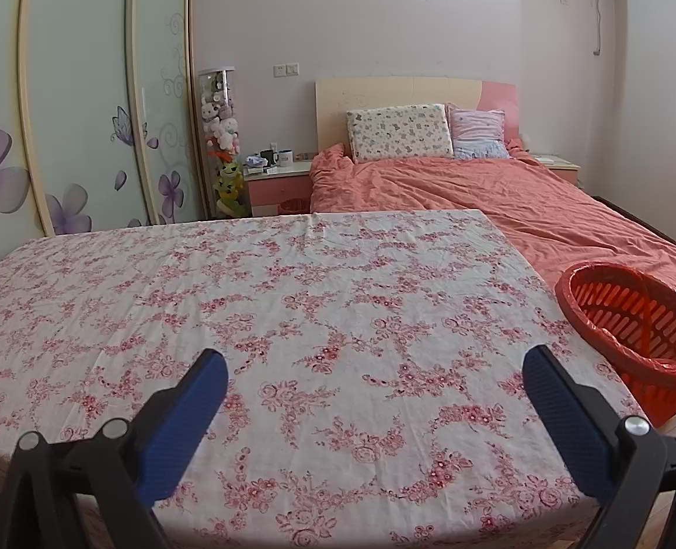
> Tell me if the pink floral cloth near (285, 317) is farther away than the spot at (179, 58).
No.
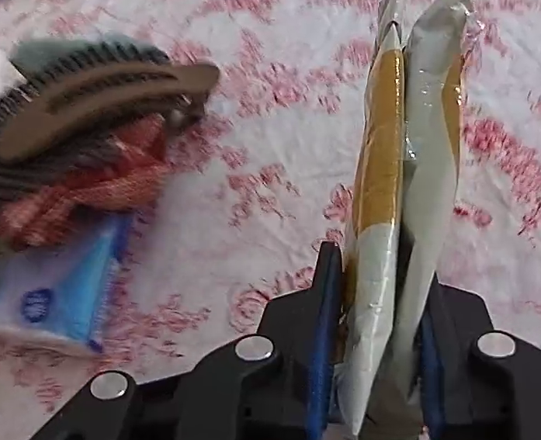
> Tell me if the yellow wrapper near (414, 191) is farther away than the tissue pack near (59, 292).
No.
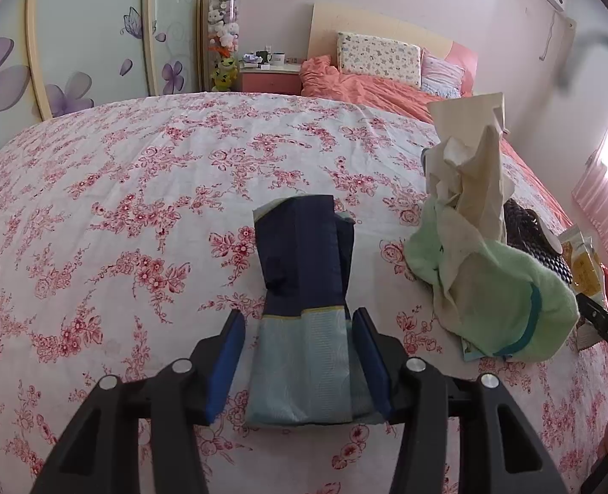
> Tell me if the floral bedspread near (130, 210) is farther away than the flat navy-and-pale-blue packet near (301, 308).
Yes.
